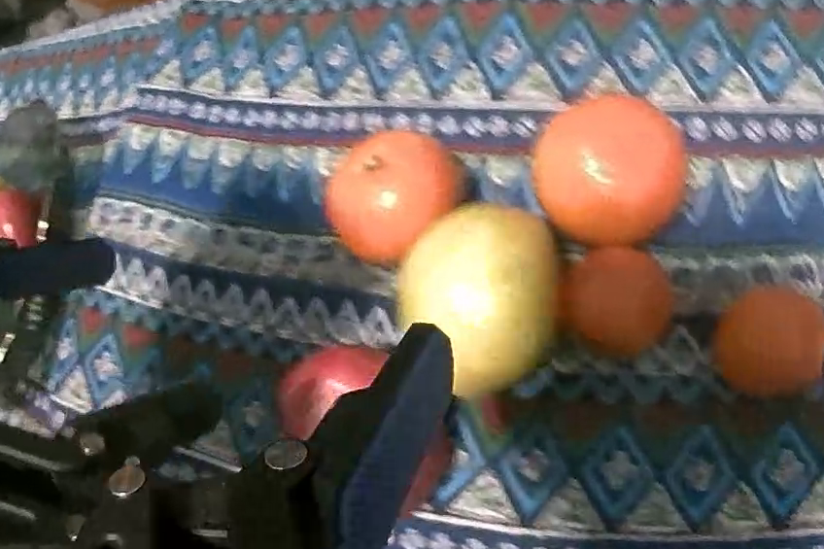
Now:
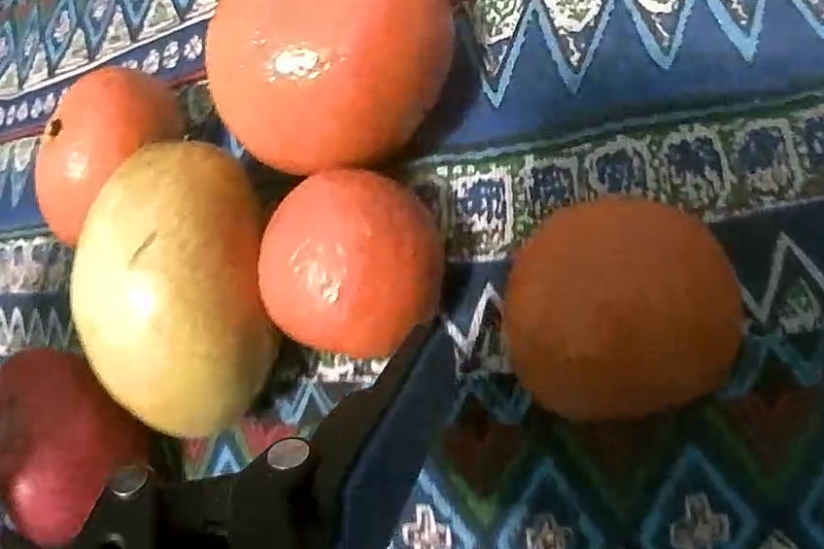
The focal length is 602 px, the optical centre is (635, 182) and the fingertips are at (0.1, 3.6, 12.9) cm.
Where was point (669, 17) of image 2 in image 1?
[795, 193]
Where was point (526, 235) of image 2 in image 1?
[703, 300]
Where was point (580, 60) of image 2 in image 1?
[744, 209]
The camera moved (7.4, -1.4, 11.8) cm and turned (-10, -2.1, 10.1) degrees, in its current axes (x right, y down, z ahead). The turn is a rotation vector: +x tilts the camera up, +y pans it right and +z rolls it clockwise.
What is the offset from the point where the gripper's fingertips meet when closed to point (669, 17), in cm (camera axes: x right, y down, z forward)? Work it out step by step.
Match in image 1: (795, 193)
Lens distortion: small
Corrected for the turn = (795, 193) rotated by (10, 2.1, -10.1) degrees = (812, 56)
Shift in x = 812 − 669 = 143 px
Pixels from centre = 812 − 635 = 177 px
Depth = (focal length × move right − pixels from centre × move ahead) / shift = (602 × 7.4 − 177 × 11.8) / 143 = (4454.8 − 2088.6) / 143 = 2366.2 / 143 = 16.5 cm
Right of the camera = (x − centre x) × depth / focal length = (669 − 635) × 16.5 / 602 = 0.9 cm
Down from the camera = (y − centre y) × depth / focal length = (17 − 182) × 16.5 / 602 = -4.5 cm
Offset = (right, down, depth) − fingertips = (0.9, -4.5, 16.5) − (0.1, 3.6, 12.9) = (0.8, -8.1, 3.6) cm
If I closed now, would that point be between the fingertips? no
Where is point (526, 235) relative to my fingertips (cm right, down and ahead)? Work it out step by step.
Match in image 1: (703, 300)
Lens distortion: small
Corrected for the turn = (703, 300) rotated by (10, 2.1, -10.1) degrees = (734, 179)
Shift in x = 734 − 526 = 208 px
Pixels from centre = 734 − 635 = 99 px
Depth = (focal length × move right − pixels from centre × move ahead) / shift = (602 × 7.4 − 99 × 11.8) / 208 = (4454.8 − 1168.2) / 208 = 3286.6 / 208 = 15.8 cm
Right of the camera = (x − centre x) × depth / focal length = (526 − 635) × 15.8 / 602 = -2.9 cm
Down from the camera = (y − centre y) × depth / focal length = (235 − 182) × 15.8 / 602 = 1.4 cm
Offset = (right, down, depth) − fingertips = (-2.9, 1.4, 15.8) − (0.1, 3.6, 12.9) = (-3.0, -2.2, 2.9) cm
If I closed now, would that point be between the fingertips? no
